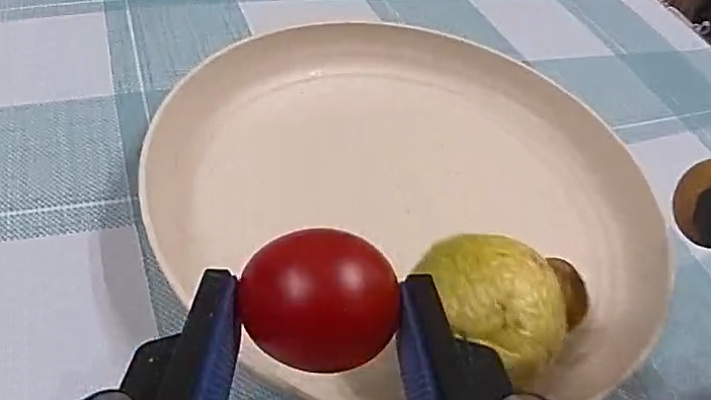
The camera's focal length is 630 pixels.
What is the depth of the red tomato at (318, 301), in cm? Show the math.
Actual size ≈ 2.9 cm
Edge pixels: (318, 228), (318, 373)
Size in the image = 373 - 228 = 145 px
Depth = focal length · actual size / size in the image = 630 · 2.9 / 145 = 12.6 cm
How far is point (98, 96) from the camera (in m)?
0.299
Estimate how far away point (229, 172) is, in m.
0.261
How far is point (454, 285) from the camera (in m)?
0.180
